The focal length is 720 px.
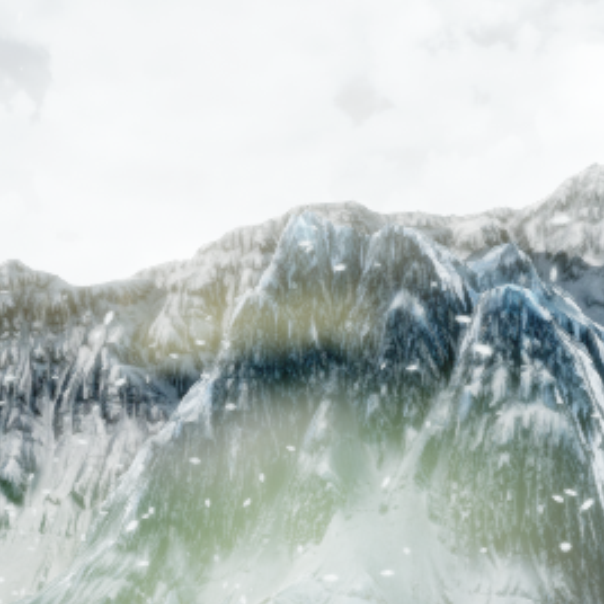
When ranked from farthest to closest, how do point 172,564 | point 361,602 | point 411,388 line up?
point 411,388 > point 172,564 > point 361,602

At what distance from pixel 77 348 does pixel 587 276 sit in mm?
8411

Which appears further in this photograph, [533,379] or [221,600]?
[533,379]

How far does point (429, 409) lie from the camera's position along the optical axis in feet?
28.8

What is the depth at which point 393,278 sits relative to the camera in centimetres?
1049

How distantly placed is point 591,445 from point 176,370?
6665 millimetres

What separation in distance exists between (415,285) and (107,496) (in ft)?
16.7

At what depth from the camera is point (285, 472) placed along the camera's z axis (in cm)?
811

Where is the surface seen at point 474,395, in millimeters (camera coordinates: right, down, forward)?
(1933, 1117, 8440)

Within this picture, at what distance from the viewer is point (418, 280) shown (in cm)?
1038

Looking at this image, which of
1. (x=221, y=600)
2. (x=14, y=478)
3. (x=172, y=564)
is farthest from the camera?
(x=14, y=478)

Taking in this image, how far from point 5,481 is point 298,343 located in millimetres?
4917

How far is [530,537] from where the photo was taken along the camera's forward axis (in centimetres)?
681

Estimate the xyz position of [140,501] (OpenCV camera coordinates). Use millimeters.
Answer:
(-1833, 2274, 7808)

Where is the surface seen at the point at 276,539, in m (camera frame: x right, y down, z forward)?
(-0.28, 2.50, 7.30)

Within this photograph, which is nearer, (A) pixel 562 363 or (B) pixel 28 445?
(A) pixel 562 363

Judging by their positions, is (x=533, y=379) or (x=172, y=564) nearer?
(x=172, y=564)

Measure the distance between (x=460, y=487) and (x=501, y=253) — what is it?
5011 millimetres

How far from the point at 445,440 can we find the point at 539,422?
1046 mm

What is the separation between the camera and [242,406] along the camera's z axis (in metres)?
8.71

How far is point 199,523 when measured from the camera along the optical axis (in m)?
7.58

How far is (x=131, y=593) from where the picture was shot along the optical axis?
22.6 ft

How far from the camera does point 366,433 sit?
8491 millimetres
